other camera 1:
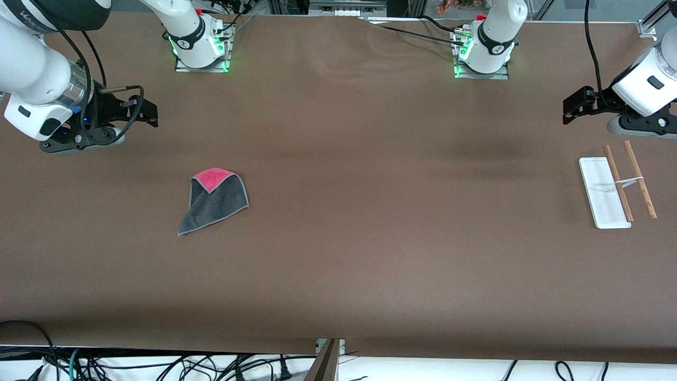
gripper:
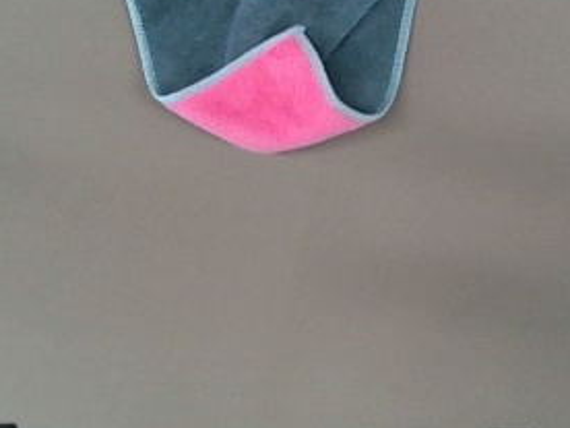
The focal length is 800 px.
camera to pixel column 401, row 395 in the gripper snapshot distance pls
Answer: 59.8 centimetres
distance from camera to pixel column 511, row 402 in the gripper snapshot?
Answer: 59.3 centimetres
